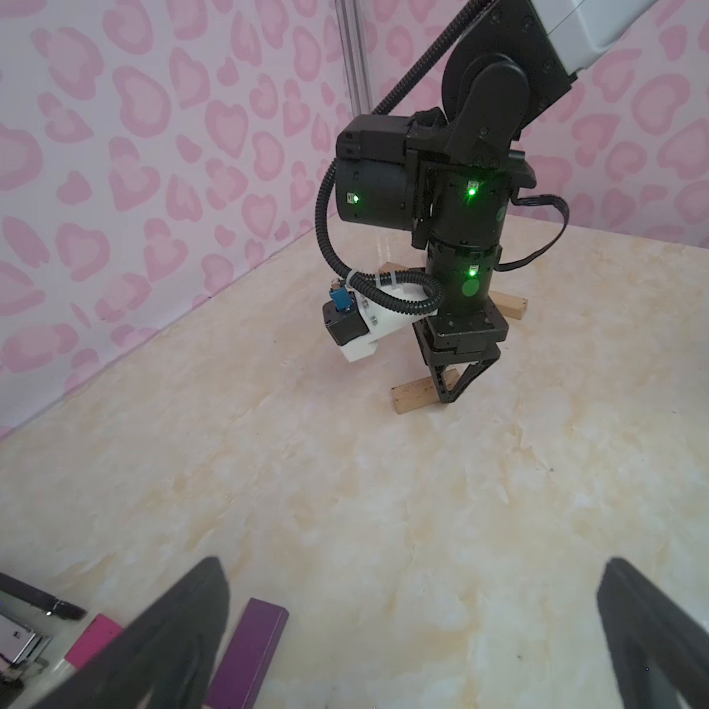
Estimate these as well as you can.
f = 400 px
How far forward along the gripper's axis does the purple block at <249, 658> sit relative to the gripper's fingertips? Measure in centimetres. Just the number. 8.9
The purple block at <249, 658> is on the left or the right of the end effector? left
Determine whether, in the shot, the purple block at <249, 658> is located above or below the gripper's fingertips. below
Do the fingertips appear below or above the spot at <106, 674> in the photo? above
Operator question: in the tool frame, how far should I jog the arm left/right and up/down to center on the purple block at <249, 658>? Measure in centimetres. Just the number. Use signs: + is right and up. -10.9, -20.5
